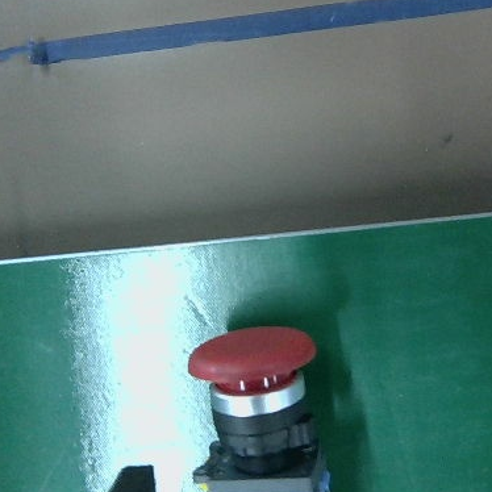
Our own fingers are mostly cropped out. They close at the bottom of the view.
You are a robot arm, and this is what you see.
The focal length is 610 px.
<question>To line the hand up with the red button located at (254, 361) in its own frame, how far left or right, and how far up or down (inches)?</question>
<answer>The gripper should go 0.9 inches left and 0.9 inches up.</answer>
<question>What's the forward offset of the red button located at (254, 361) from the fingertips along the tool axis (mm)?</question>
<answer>About 26 millimetres.</answer>
